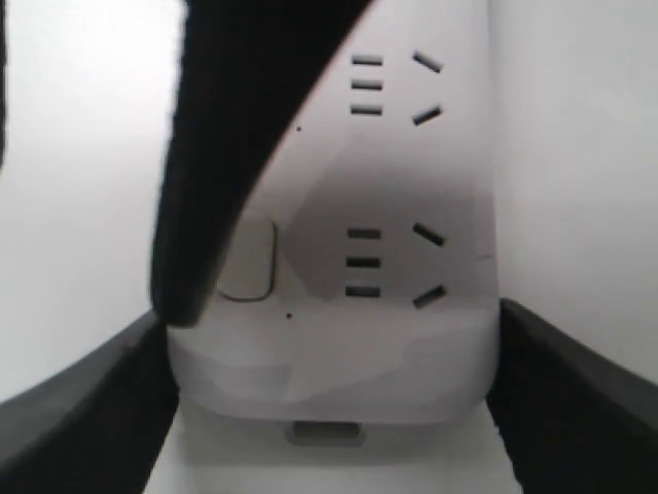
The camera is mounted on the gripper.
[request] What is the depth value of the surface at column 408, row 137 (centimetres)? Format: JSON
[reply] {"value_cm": 11.5}
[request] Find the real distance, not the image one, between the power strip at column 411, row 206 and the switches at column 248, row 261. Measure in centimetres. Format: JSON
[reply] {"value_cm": 3.7}
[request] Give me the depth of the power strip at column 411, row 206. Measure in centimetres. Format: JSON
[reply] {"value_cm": 10.9}
